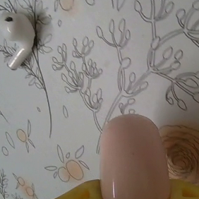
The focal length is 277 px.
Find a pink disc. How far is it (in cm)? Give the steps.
Pixel: (132, 154)
Endpoints: (100, 186), (169, 186)
Span in pixels = 169 - 100 = 69 px
Physical span ~ 2.0 cm
Depth = focal length * physical span / span in pixels = 277 * 2.0 / 69 = 8.0 cm
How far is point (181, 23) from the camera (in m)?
0.115
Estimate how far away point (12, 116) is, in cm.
17.3
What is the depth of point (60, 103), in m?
0.154
